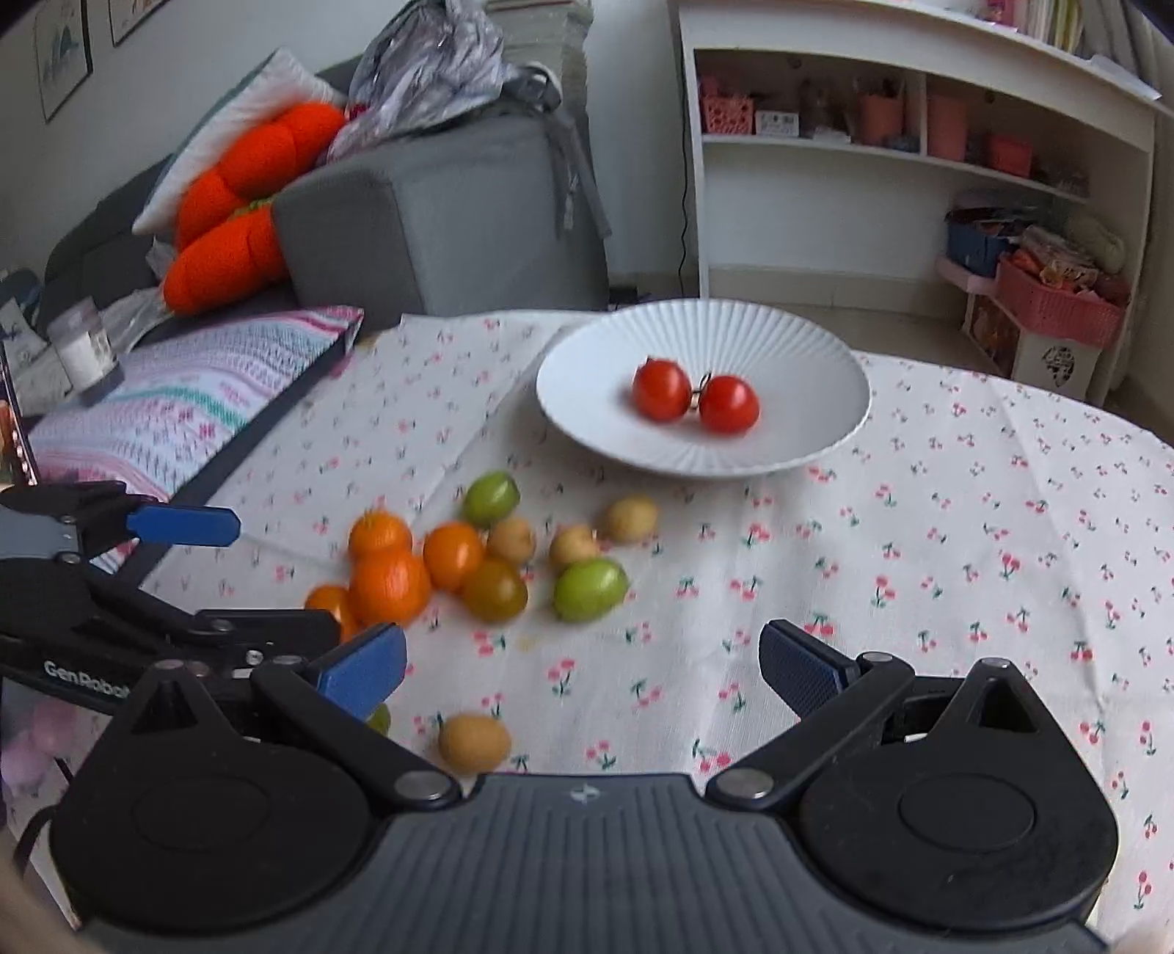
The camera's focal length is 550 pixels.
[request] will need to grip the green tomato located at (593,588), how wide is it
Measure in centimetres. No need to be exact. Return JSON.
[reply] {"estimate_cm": 3}
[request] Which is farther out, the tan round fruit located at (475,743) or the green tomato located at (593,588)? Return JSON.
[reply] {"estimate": "green tomato"}
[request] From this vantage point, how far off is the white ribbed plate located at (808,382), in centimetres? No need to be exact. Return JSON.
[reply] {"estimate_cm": 34}
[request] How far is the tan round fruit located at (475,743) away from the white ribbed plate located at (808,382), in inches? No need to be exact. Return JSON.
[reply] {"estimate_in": 12}
